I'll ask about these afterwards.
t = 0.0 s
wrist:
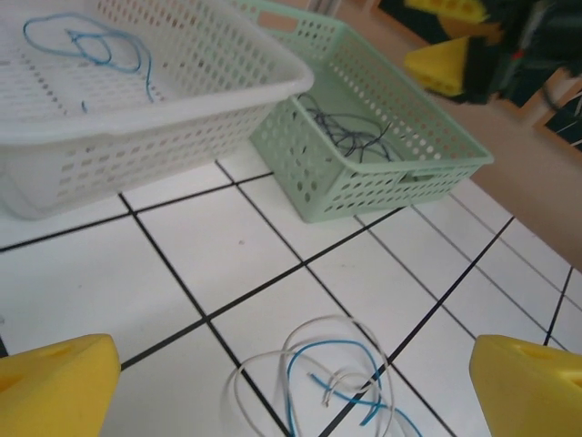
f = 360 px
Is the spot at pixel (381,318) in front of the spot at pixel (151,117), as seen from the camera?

No.

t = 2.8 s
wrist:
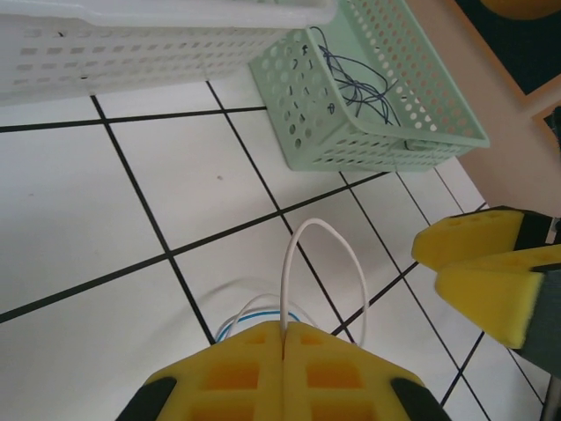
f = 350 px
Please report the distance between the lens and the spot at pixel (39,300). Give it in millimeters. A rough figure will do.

About 165 mm.

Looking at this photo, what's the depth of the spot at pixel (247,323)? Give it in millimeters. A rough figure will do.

About 221 mm.

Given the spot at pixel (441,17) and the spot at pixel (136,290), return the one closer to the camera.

The spot at pixel (136,290).

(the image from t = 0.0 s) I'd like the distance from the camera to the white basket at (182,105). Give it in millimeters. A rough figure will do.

About 202 mm.

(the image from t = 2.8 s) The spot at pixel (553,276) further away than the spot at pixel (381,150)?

No.

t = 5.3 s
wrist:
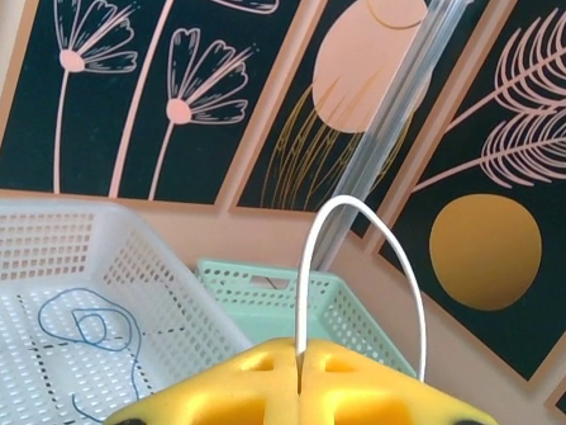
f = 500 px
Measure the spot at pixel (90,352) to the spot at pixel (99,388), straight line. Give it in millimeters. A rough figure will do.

About 51 mm.

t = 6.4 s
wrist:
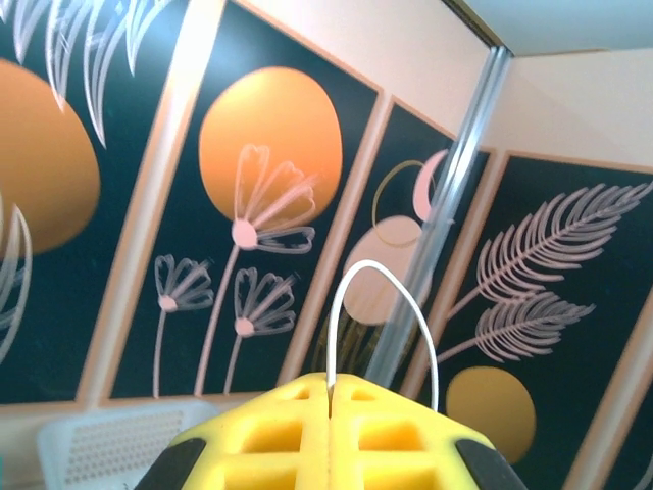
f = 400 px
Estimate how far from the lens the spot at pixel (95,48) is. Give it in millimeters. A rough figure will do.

About 474 mm.

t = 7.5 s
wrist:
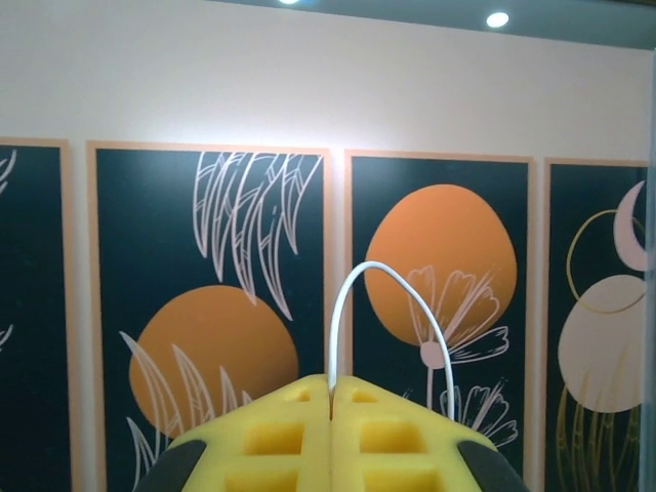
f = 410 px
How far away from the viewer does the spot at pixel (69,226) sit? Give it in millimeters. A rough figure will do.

About 526 mm.

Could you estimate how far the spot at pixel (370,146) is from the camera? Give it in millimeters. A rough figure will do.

About 609 mm.

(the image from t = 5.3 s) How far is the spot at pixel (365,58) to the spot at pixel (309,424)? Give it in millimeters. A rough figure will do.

About 778 mm.

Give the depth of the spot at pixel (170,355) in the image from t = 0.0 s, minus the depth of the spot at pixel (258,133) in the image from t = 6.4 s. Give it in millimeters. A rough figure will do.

-411 mm.

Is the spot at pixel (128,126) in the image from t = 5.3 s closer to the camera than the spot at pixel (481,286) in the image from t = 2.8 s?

No.

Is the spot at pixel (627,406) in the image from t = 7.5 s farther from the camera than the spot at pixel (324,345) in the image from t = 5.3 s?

Yes.

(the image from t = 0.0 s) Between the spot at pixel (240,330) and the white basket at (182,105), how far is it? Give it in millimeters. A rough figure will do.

About 147 mm.

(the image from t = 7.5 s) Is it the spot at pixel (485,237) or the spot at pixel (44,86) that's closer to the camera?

The spot at pixel (44,86).

